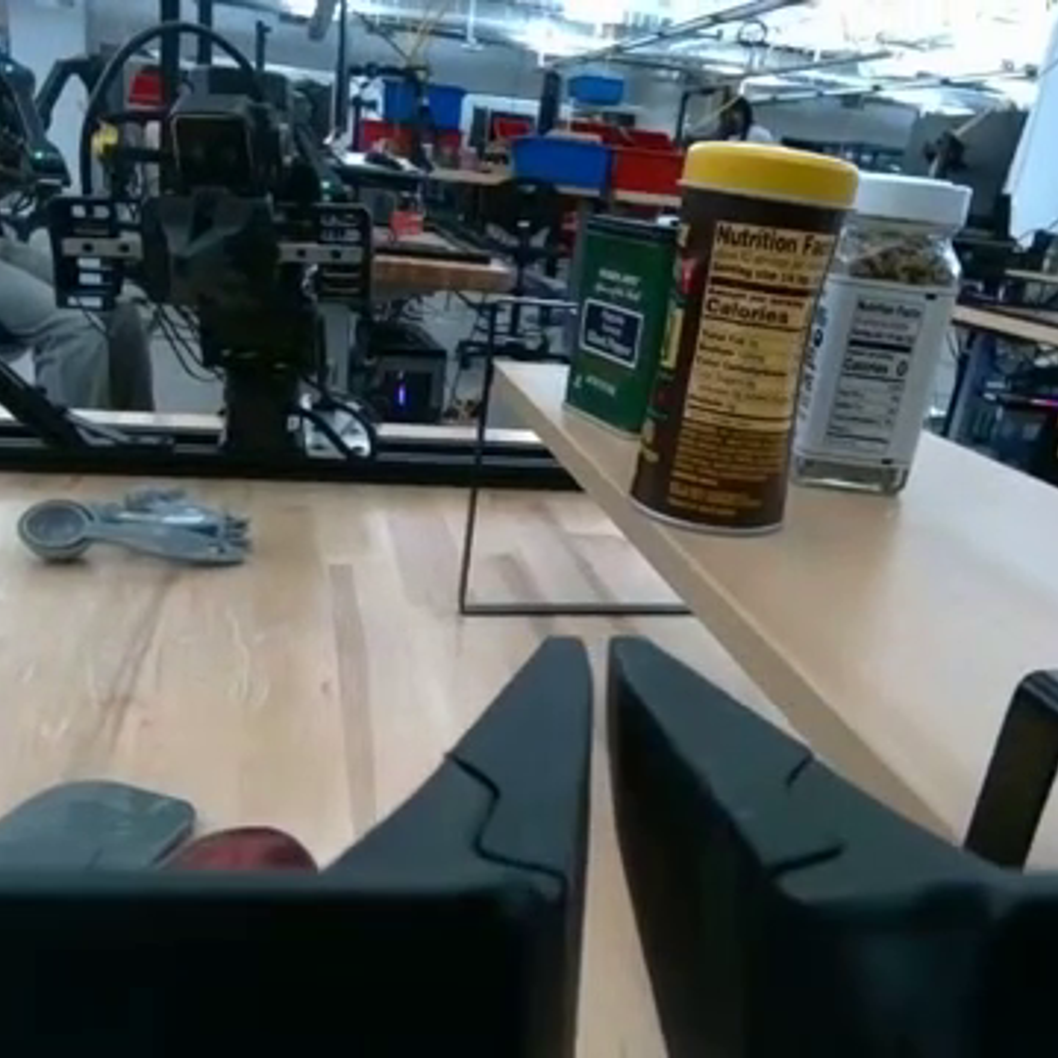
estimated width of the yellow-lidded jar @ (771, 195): 3.9 centimetres
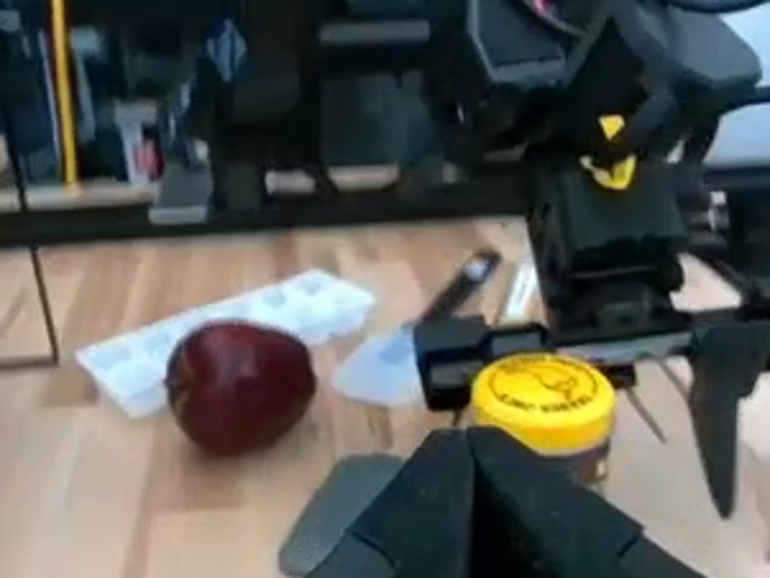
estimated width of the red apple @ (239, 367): 7.6 centimetres
